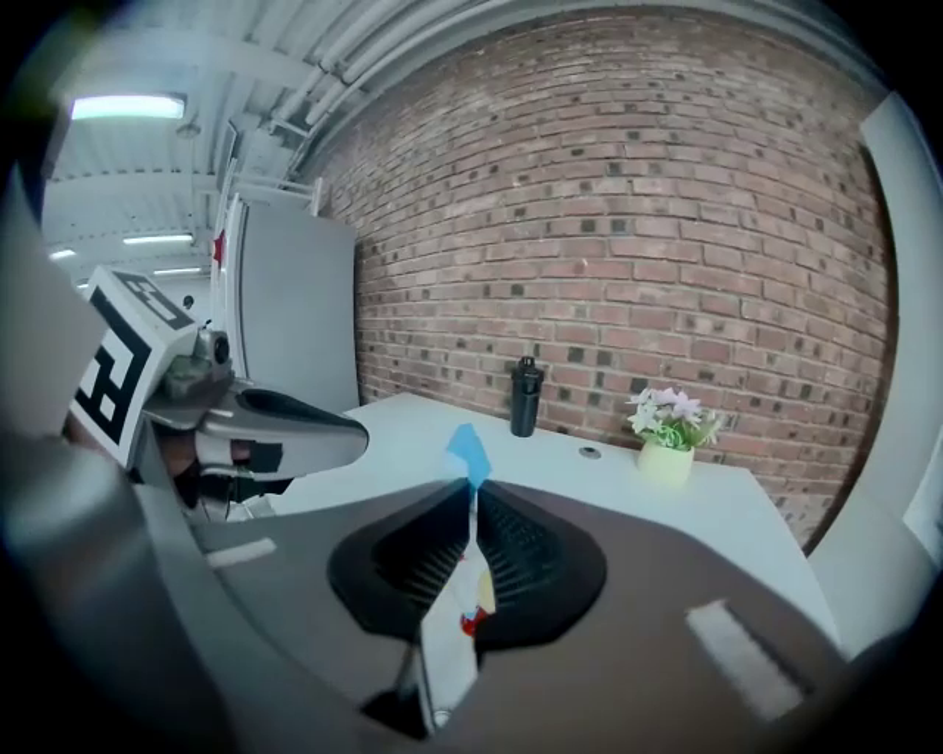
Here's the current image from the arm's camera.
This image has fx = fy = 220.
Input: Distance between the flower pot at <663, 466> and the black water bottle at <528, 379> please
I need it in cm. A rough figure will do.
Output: 37 centimeters
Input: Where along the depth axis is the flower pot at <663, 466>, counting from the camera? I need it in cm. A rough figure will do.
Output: 37 centimeters
